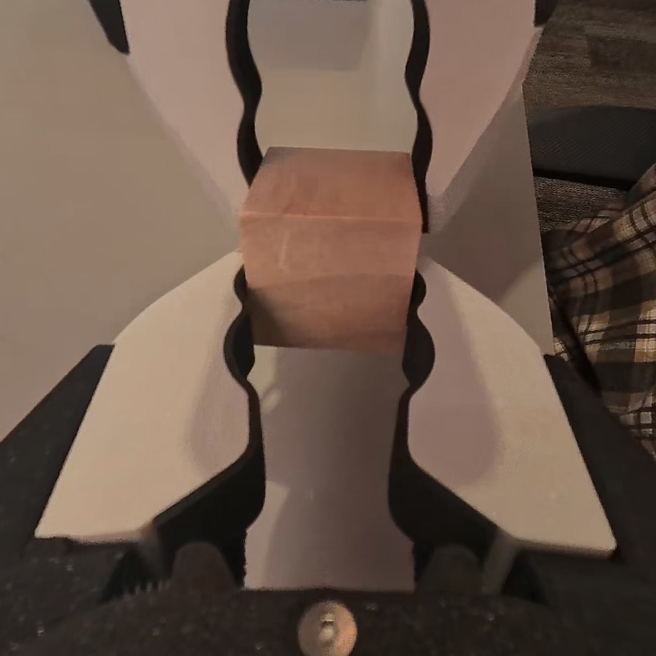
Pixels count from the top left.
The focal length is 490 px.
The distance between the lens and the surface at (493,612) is 5.3 centimetres.
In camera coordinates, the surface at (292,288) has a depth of 11.4 centimetres.
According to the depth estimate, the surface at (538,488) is 6.9 centimetres from the camera.
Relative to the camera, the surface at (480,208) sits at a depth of 32.6 centimetres.
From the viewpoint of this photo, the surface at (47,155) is 34.3 centimetres away.
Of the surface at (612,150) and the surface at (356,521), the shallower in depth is the surface at (356,521).
